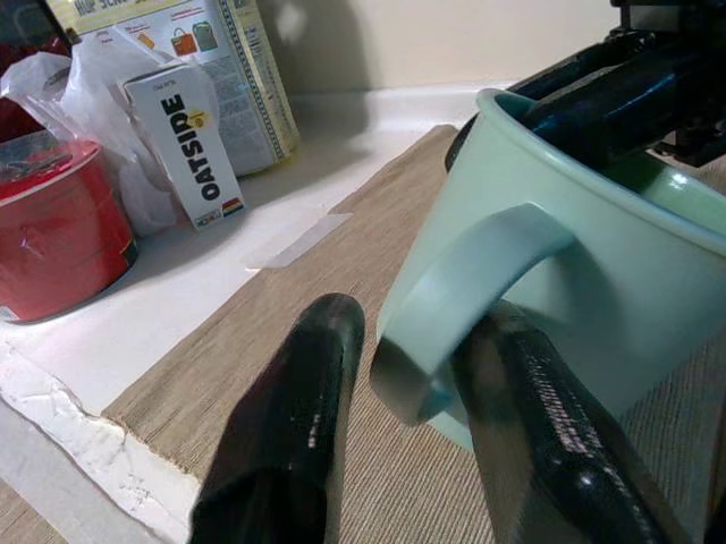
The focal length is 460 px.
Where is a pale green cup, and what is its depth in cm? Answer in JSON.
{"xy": [614, 266], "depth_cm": 9.6}
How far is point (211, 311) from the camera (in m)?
0.27
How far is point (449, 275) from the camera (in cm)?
8.6
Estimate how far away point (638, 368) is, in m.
0.11
